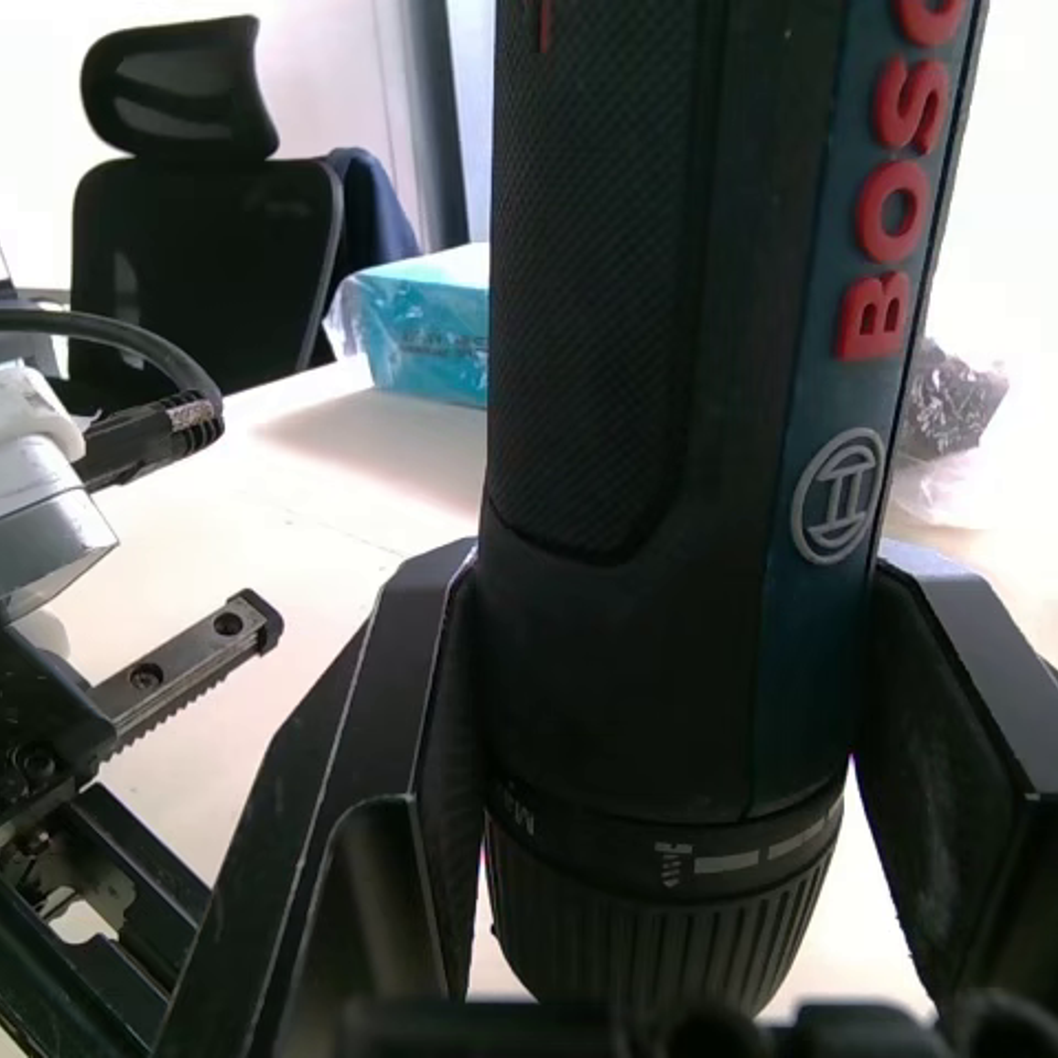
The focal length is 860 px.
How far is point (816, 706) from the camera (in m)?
0.074
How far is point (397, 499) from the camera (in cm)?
44.6
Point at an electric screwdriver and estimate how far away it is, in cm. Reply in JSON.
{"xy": [726, 170], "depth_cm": 5.8}
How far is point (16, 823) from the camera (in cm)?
13.1
